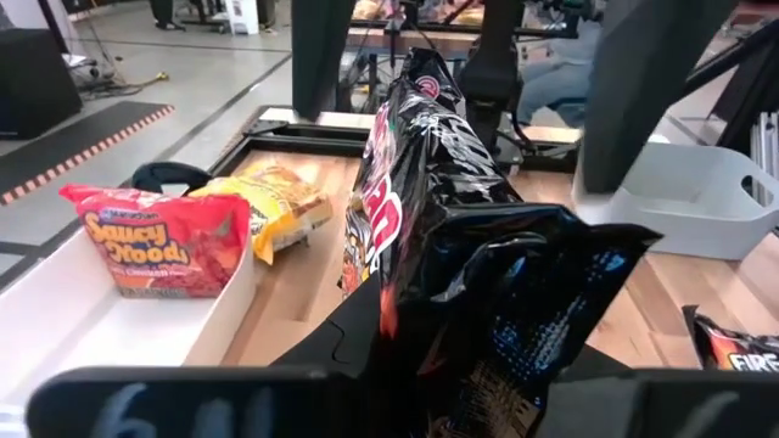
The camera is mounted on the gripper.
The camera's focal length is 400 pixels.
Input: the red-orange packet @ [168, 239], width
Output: 0.124 m.
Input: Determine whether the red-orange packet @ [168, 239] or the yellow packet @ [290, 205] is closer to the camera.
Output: The red-orange packet.
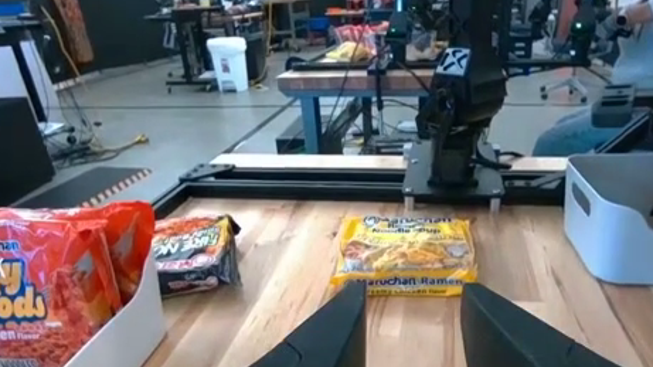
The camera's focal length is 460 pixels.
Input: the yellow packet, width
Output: 0.126 m.
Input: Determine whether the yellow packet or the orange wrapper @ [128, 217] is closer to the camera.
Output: The orange wrapper.
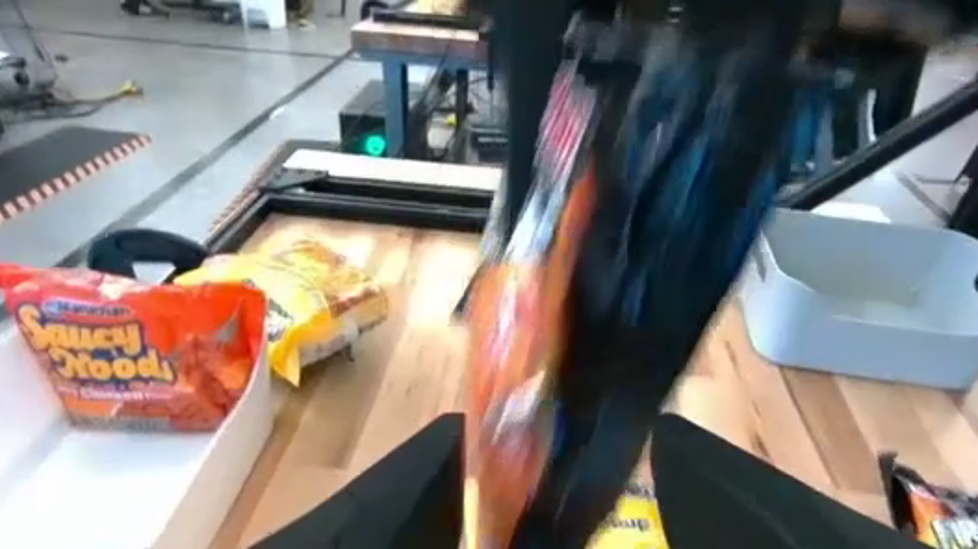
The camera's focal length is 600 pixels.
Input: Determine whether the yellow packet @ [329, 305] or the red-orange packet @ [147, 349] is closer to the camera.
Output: The red-orange packet.
